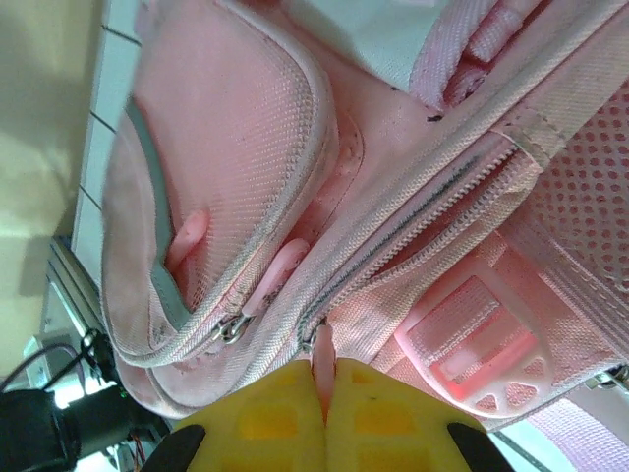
Tell me the distance from the viewpoint to point 399,424. In inches, please.
Answer: Relative to the camera, point 399,424 sits at a depth of 2.6 inches.
Looking at this photo, what's the depth of point 407,230? In inches, please.
Answer: The distance between the lens and point 407,230 is 3.9 inches.
Answer this for the image: point 44,215 closer to the camera than point 242,394? Return a boolean.
Answer: False
What distance is point 169,285 from the camera at? In inches, please.
Answer: Measured from the camera, point 169,285 is 5.9 inches away.
